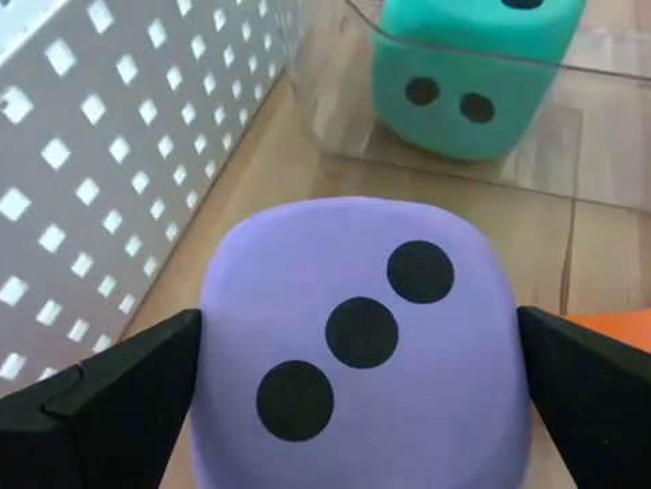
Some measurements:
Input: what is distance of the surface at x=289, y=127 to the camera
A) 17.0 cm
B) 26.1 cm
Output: B) 26.1 cm
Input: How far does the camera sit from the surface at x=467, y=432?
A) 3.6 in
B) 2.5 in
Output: A) 3.6 in
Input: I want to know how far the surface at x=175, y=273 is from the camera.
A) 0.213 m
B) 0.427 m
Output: A) 0.213 m
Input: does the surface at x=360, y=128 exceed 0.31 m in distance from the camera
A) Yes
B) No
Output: B) No
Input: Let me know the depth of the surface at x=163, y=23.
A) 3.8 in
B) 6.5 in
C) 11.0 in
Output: B) 6.5 in
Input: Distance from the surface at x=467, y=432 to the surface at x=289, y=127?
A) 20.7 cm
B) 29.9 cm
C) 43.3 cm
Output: A) 20.7 cm
